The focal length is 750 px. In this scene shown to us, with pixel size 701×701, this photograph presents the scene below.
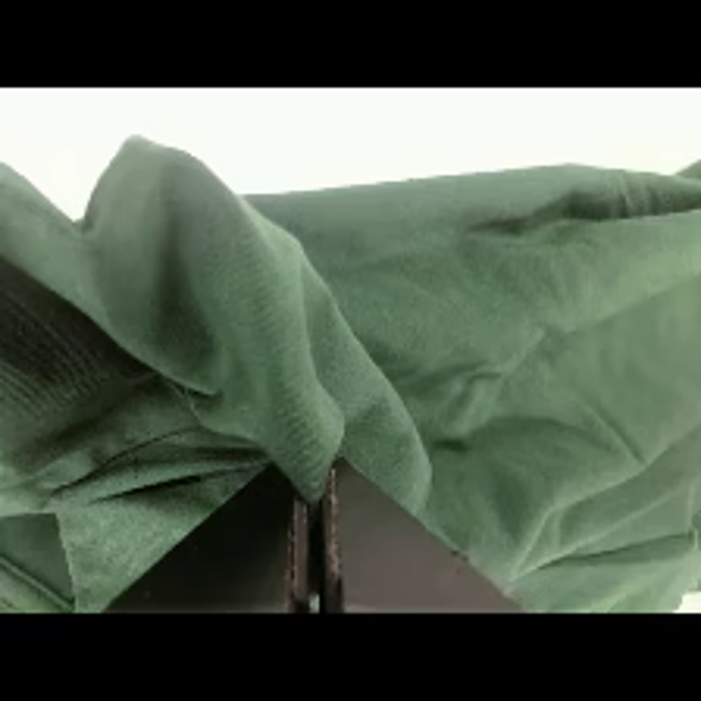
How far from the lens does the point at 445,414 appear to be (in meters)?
0.282

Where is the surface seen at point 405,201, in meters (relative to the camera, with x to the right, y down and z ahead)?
(0.026, -0.053, 0.246)

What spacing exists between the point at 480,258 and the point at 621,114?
0.096 metres

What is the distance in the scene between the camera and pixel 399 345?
0.252 metres

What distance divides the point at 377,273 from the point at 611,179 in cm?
10.6

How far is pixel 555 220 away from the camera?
27.8cm

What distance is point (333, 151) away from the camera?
0.744 ft

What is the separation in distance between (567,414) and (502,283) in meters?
0.082

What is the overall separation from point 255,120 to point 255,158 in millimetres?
10

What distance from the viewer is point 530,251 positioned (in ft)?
0.881

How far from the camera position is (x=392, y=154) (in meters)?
0.240

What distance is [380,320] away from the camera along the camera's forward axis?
0.248 meters

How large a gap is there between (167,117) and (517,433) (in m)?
0.188

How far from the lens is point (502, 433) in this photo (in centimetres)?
30.4

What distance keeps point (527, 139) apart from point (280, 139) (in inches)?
4.13

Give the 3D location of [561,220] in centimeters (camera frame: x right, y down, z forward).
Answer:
(8.7, -5.3, 27.9)

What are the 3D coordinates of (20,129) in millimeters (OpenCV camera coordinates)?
(-71, -54, 175)

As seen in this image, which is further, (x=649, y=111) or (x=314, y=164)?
(x=649, y=111)

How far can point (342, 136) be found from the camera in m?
0.227
